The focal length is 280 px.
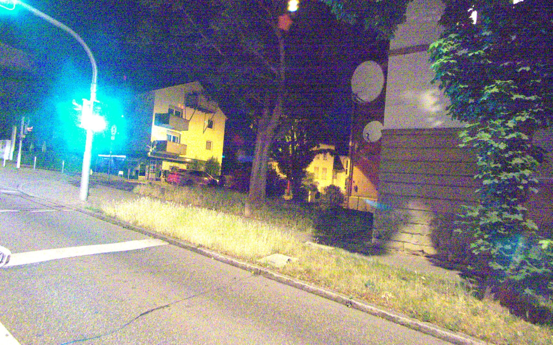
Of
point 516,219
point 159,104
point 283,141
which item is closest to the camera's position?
point 516,219

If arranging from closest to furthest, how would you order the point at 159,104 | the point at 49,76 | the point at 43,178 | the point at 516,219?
the point at 516,219
the point at 43,178
the point at 49,76
the point at 159,104

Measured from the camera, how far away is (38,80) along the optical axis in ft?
71.5

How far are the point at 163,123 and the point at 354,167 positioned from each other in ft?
65.3

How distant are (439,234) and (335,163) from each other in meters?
37.7

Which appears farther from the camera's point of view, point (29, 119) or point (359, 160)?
point (29, 119)

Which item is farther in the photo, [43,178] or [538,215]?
[43,178]

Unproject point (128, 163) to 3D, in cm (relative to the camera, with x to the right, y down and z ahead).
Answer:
(-1647, -176, 3145)

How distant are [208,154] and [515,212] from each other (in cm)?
3481

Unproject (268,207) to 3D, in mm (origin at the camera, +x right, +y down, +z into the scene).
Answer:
(-396, 1075, 11593)

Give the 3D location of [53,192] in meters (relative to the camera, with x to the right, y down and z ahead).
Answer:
(-8.34, 0.44, 10.55)

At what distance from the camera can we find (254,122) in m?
22.7

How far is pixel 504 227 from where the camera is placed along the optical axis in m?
3.76

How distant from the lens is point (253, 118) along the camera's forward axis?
23.4 metres

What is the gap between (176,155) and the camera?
31.9m

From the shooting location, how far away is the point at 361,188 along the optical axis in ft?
69.9

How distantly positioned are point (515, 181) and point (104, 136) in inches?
1511

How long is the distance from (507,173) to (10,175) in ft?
64.5

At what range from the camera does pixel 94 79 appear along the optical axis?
936cm

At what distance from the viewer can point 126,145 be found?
103 ft

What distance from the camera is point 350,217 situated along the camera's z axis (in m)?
12.4

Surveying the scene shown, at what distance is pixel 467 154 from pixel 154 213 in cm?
763

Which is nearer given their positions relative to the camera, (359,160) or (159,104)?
(359,160)
